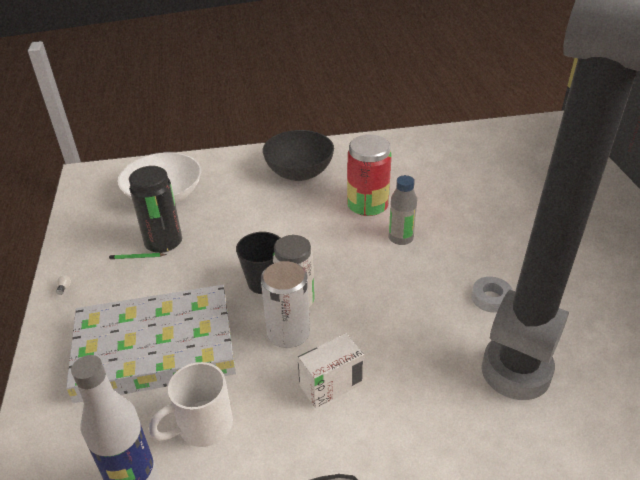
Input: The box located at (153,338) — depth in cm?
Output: 91.6 cm
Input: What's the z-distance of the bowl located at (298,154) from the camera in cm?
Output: 132.9 cm
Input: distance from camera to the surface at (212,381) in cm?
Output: 84.0 cm
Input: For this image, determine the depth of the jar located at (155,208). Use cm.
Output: 104.7 cm
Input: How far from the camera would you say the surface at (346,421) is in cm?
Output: 84.5 cm
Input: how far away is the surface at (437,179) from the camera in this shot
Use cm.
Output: 126.9 cm
